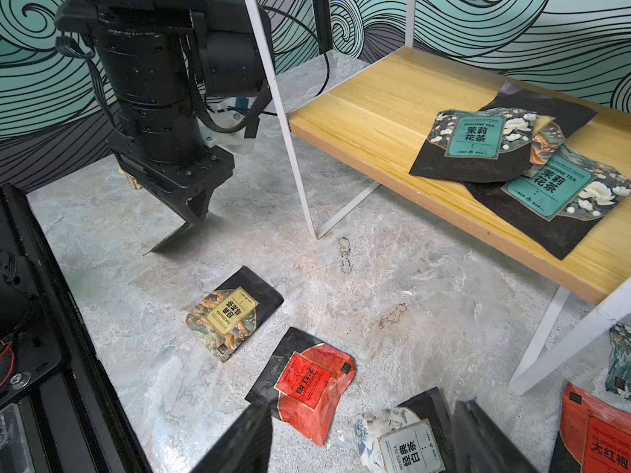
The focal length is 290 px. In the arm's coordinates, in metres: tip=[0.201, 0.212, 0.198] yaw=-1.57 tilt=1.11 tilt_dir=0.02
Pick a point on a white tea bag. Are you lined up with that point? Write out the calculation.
White tea bag: at (410, 456)
Where the gripper would land if lowered straight down: (367, 459)
Offset right in the picture ≈ 0.037 m
Offset up in the picture ≈ 0.002 m
Picture right, in the arm's axes = (cos(yaw), sin(yaw)) = (cos(-1.57), sin(-1.57)) = (0.001, -1.000)
Picture up, in the arm's axes = (-sin(yaw), cos(yaw)) = (1.000, 0.001)
Move = offset right * picture right + offset up * picture up = 0.037 * (0.001, -1.000) + 0.002 * (1.000, 0.001) = (0.002, -0.037) m
New position = tip + move = (0.201, 0.212) + (0.002, -0.037) = (0.203, 0.175) m
Length of the move = sqrt(0.002^2 + (-0.037)^2) = 0.037 m
Lined up (within 0.02 m)? 0.037 >= 0.02, so no
